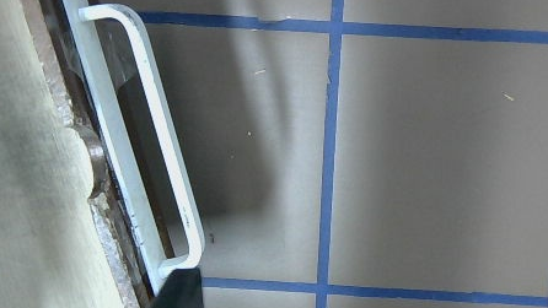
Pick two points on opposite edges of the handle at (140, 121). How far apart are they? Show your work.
Actual size ≈ 3.7 cm
Opposite edges: (103, 133), (170, 113)
Size in pixels = √((170 - 103)² + (133 - 113)²) = 70 px
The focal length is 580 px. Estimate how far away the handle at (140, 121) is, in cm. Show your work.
Distance = focal length × actual size / size in pixels = 580 × 3.7 / 70 = 30.7 cm
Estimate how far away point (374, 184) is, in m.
0.50
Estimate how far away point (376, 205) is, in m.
0.50
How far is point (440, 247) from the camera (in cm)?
50.9
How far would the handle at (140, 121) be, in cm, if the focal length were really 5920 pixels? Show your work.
Distance = focal length × actual size / size in pixels = 5920 × 3.7 / 70 = 312.9 cm
